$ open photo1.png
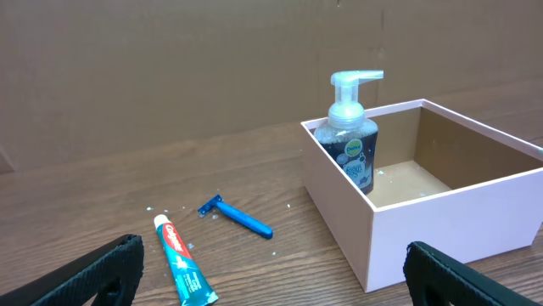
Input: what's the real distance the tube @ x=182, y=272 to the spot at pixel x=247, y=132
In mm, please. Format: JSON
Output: {"answer_mm": 371}
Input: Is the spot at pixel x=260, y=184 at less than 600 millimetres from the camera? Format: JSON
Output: {"answer": true}
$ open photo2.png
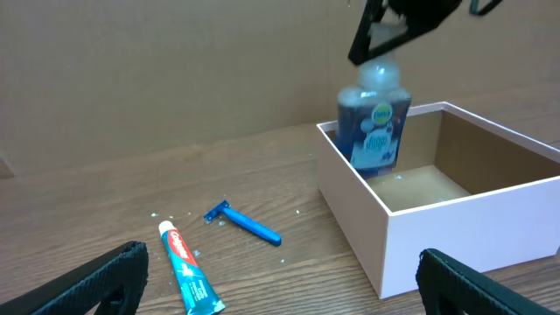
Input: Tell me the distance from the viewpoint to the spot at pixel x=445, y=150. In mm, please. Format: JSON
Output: {"answer_mm": 398}
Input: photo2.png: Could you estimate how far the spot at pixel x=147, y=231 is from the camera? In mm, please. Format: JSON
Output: {"answer_mm": 378}
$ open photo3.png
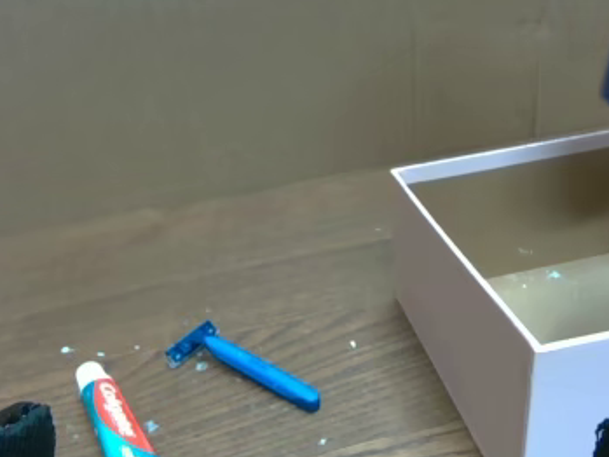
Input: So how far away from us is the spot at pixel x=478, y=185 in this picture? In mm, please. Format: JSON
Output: {"answer_mm": 381}
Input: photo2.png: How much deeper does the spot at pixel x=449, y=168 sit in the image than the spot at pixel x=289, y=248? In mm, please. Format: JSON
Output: {"answer_mm": 73}
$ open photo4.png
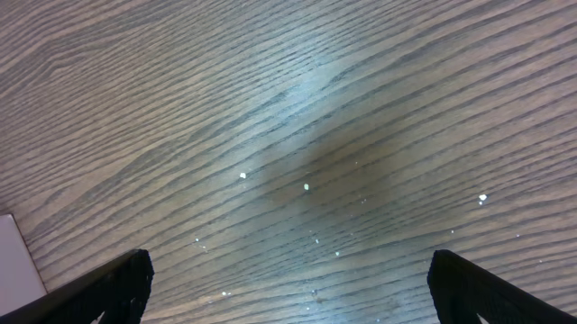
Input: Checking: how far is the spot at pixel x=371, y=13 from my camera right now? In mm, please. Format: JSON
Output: {"answer_mm": 184}
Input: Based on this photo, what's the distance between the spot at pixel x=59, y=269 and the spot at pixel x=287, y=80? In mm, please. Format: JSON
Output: {"answer_mm": 240}
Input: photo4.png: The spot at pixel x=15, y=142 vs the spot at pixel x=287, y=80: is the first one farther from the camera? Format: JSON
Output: {"answer": true}
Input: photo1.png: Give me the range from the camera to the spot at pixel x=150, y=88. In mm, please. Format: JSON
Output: {"answer_mm": 545}
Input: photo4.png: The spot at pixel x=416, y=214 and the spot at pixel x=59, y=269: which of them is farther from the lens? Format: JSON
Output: {"answer": "spot at pixel x=59, y=269"}
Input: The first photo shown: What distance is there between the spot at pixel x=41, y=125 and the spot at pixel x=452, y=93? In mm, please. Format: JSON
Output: {"answer_mm": 919}
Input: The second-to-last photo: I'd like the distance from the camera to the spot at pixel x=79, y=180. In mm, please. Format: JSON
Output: {"answer_mm": 589}
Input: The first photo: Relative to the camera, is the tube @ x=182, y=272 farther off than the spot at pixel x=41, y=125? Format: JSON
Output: {"answer": false}
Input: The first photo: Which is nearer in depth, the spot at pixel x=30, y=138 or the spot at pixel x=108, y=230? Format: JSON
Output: {"answer": "spot at pixel x=108, y=230"}
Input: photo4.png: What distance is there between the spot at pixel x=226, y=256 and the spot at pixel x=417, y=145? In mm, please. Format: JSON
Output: {"answer_mm": 156}
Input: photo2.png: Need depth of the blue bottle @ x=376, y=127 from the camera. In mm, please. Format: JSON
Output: {"answer_mm": 307}
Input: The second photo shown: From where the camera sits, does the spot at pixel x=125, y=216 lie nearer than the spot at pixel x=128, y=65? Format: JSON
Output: {"answer": true}
